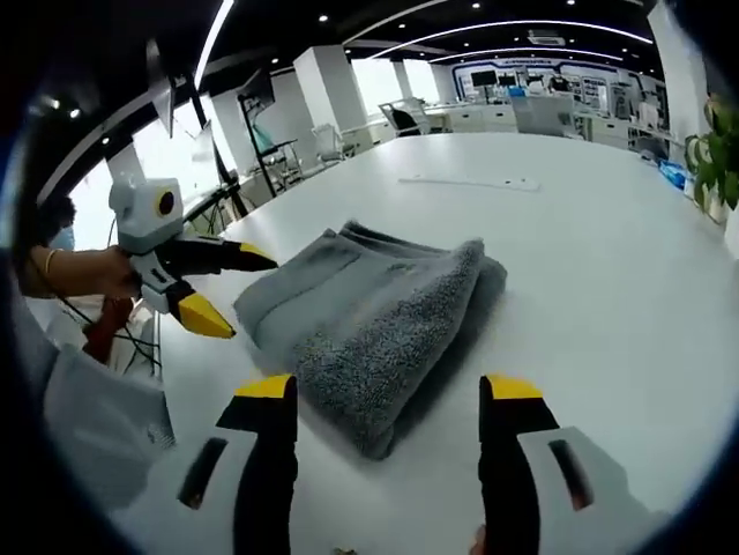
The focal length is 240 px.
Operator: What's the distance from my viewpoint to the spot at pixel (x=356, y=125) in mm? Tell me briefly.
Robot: 4047 mm or so.
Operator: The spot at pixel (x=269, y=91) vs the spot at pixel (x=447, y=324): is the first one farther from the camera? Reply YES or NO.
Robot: YES.
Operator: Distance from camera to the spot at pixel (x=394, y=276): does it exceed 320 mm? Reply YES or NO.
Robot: NO.
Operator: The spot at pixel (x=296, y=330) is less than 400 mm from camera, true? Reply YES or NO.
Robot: YES.
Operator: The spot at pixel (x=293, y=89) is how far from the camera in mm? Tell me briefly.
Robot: Estimated at 3846 mm.
